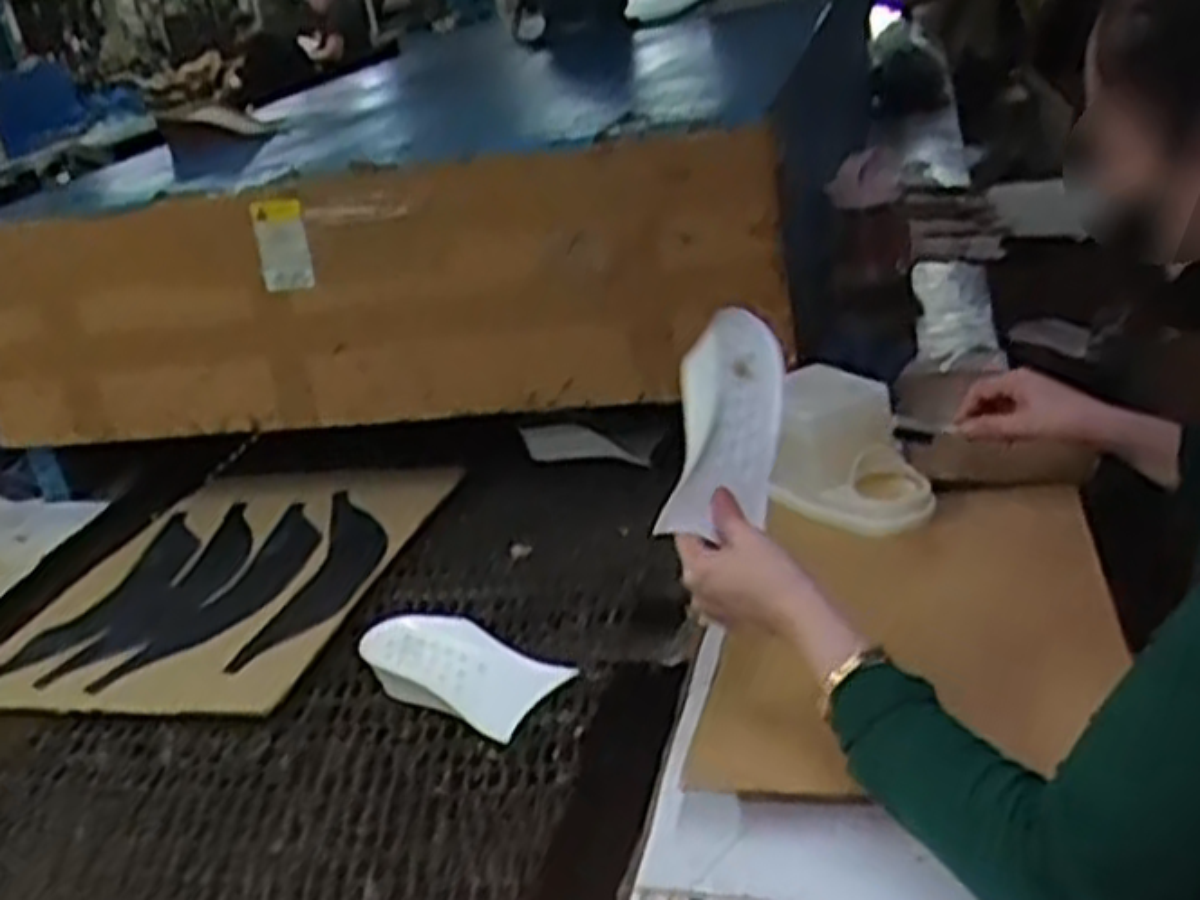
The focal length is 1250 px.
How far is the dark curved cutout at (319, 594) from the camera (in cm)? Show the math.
Endpoints: (346, 492), (233, 673)
Physical size ≈ 21.3 cm
Size in the image = √((346 − 233)² + (673 − 492)²) = 213 px
Depth = focal length × physical size ÷ size in the image = 1250 × 21.3 ÷ 213 = 125.0 cm
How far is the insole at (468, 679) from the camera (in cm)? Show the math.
Endpoints: (366, 632), (538, 704)
Physical size ≈ 15.5 cm
Size in the image = √((538 − 366)² + (704 − 632)²) = 186 px
Depth = focal length × physical size ÷ size in the image = 1250 × 15.5 ÷ 186 = 104.2 cm
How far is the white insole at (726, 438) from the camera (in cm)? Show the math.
Endpoints: (745, 309), (706, 541)
Physical size ≈ 16.0 cm
Size in the image = √((745 − 706)² + (541 − 309)²) = 235 px
Depth = focal length × physical size ÷ size in the image = 1250 × 16.0 ÷ 235 = 85.1 cm
